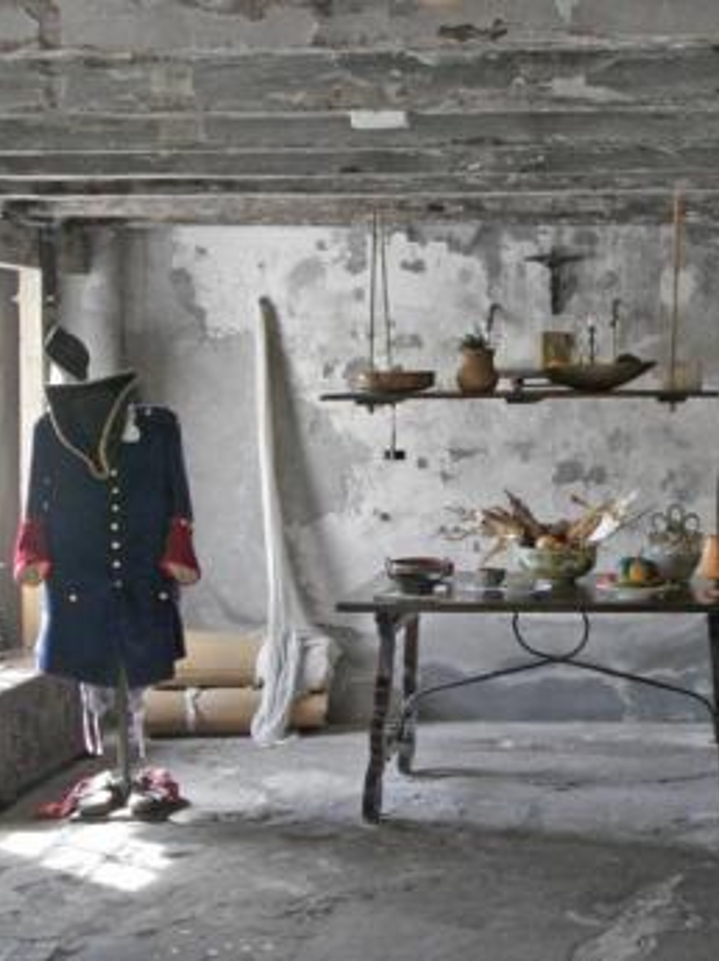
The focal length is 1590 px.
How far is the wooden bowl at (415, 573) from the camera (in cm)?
602.3
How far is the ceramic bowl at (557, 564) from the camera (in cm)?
601.2
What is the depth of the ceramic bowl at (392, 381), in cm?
610.5
